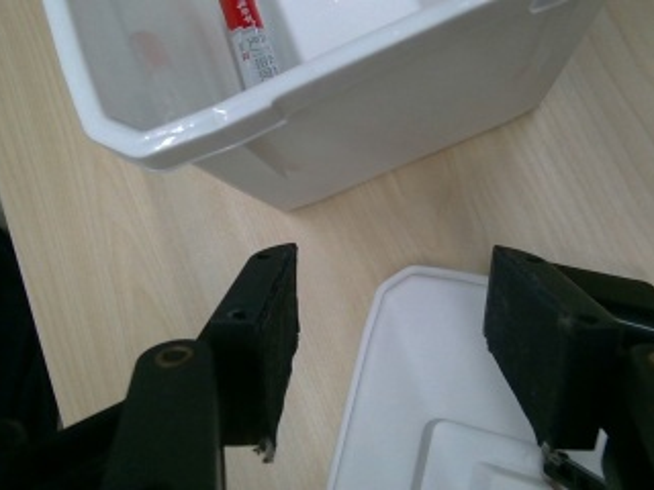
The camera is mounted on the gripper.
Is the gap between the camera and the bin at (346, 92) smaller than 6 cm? no
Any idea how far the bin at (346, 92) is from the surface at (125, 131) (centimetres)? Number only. 6.2
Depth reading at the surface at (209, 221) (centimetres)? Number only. 25.7
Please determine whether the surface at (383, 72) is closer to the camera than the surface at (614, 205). yes
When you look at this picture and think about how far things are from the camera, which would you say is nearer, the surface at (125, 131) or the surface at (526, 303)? surface at (526, 303)
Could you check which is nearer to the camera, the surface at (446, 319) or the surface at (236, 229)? surface at (446, 319)
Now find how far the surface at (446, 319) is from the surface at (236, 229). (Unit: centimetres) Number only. 12.6
